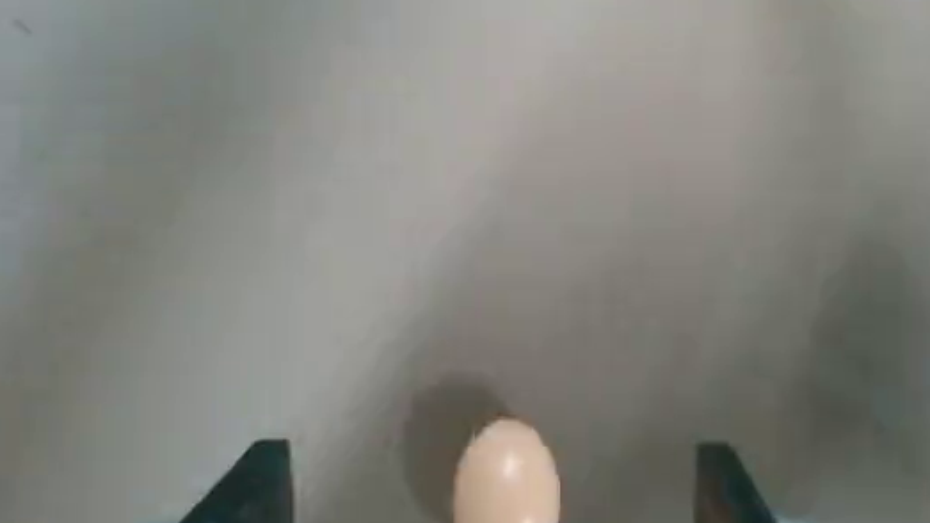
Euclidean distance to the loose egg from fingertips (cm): 10
